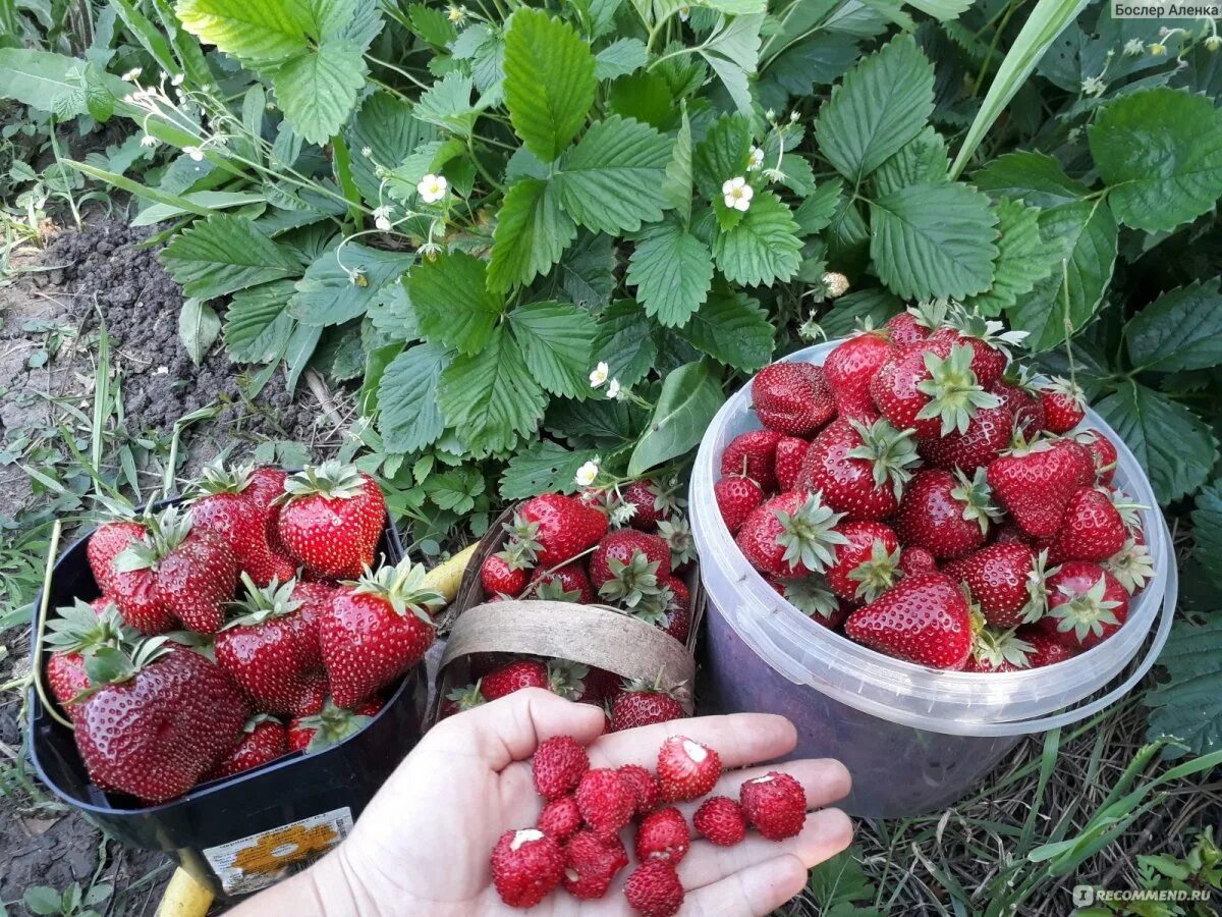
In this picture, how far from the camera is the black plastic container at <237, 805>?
About 53.0 cm.

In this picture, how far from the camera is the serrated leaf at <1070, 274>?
About 63.7 cm.

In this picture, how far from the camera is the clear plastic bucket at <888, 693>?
About 52.4 cm.

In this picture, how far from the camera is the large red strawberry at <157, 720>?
About 50.6 cm.

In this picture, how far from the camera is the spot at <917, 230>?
About 65.7 cm.

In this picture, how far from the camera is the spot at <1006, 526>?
About 55.1 cm.

